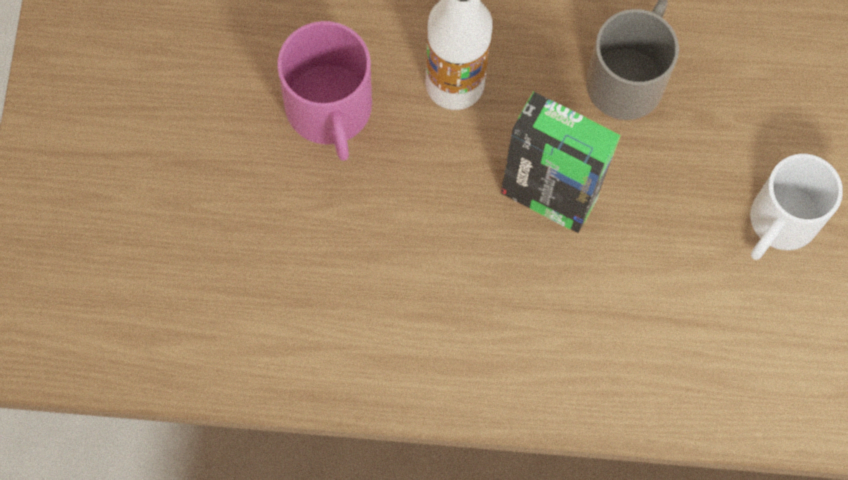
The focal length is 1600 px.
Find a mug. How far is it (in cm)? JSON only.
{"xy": [800, 198], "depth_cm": 159.4}
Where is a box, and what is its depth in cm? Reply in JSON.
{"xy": [557, 161], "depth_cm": 144.2}
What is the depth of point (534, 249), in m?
1.577
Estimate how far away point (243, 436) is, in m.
2.196
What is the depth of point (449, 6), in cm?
144.2
